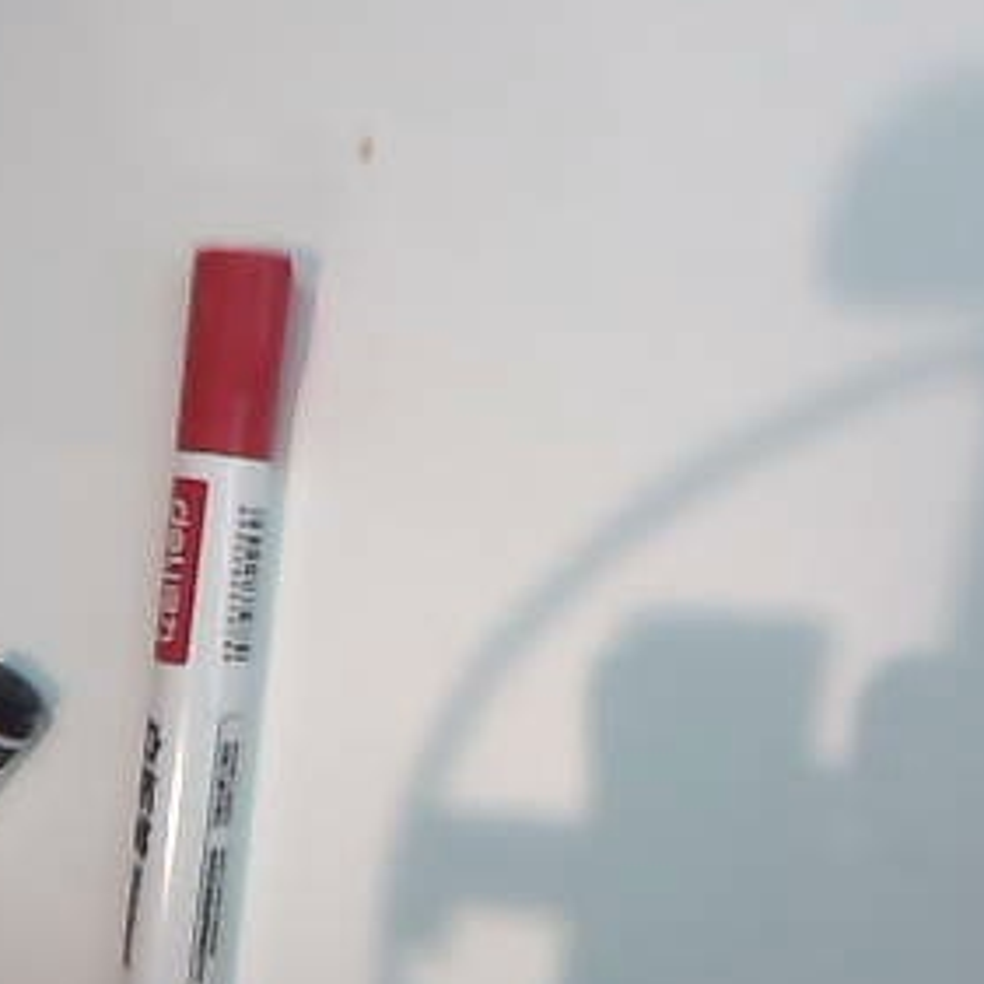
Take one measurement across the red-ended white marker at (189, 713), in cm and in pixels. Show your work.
Physical span: about 1.6 cm
Opposite edges: (152, 709), (253, 720)
Apparent span = sqrt((253 - 152)^2 + (720 - 709)^2) = 102 px
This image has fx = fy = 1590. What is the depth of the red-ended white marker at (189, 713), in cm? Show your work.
Distance from the camera = focal length * physical span / apparent span = 1590 * 1.6 / 102 = 24.9 cm
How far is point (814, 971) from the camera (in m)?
0.231
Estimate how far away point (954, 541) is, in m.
0.223
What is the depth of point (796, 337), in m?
0.227
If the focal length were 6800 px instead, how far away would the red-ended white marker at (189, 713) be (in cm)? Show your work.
Distance from the camera = focal length * physical span / apparent span = 6800 * 1.6 / 102 = 106.7 cm
